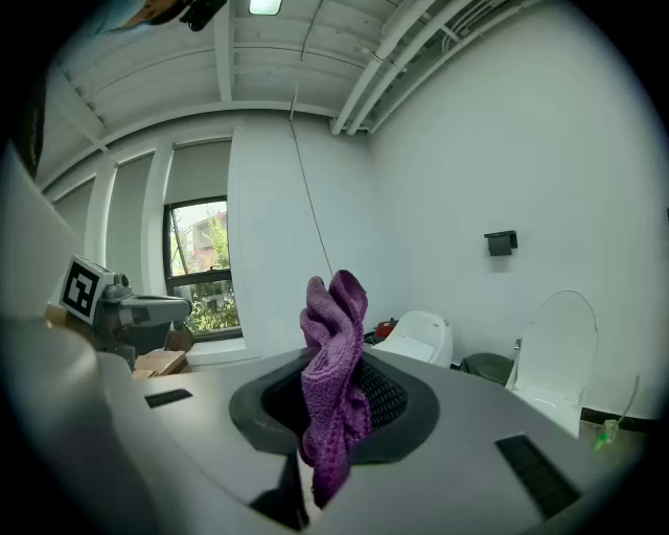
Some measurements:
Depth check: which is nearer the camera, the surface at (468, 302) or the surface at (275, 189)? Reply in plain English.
Of the surface at (468, 302) and the surface at (275, 189), the lower depth value goes to the surface at (468, 302).
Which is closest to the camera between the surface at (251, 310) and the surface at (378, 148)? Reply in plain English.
Between the surface at (378, 148) and the surface at (251, 310), the nearer to the camera turns out to be the surface at (251, 310).
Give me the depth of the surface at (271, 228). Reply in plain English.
From the look of it, the surface at (271, 228) is 1.28 m from the camera.
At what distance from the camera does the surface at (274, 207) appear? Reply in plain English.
The surface at (274, 207) sits 1.28 m from the camera.
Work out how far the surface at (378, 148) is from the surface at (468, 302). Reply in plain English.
The Euclidean distance from the surface at (378, 148) to the surface at (468, 302) measures 1.74 m.
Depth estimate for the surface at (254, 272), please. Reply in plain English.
The camera sees the surface at (254, 272) at a depth of 1.23 m.
